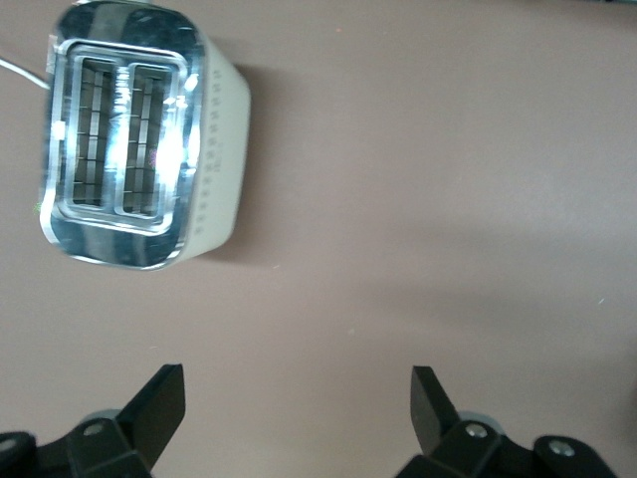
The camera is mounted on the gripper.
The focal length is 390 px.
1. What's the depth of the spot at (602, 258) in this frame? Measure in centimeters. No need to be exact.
It's about 51 centimeters away.
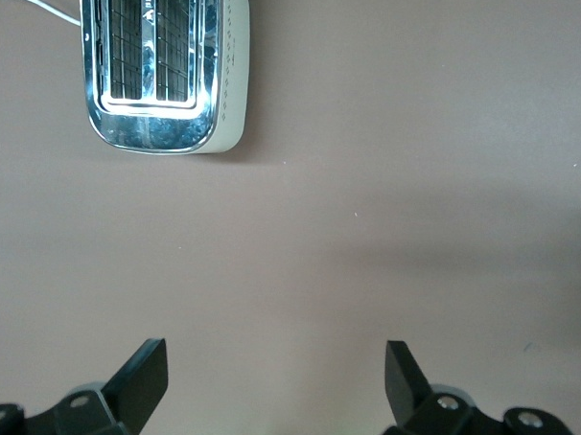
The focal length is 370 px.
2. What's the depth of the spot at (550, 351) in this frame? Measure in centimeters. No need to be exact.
It's about 61 centimeters away.
